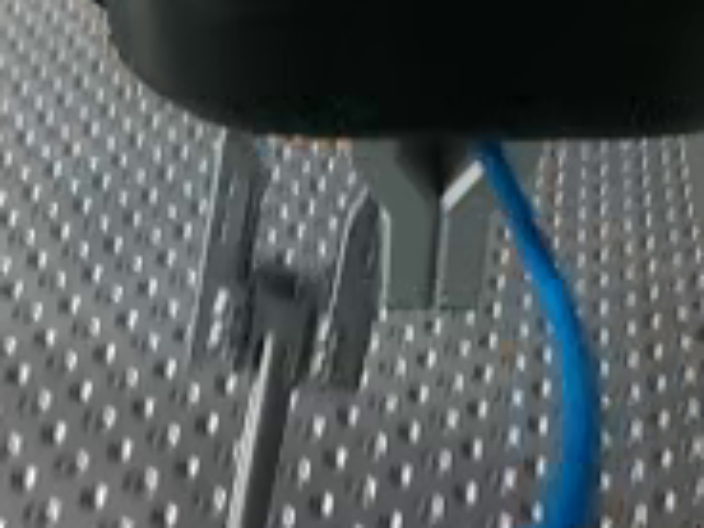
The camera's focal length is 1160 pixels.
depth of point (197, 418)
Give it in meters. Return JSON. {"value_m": 0.352}
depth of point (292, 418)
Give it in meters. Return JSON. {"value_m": 0.360}
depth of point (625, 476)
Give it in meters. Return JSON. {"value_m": 0.364}
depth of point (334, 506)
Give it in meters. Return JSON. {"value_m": 0.332}
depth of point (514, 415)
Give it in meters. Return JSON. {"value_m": 0.379}
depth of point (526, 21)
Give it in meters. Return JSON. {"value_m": 0.083}
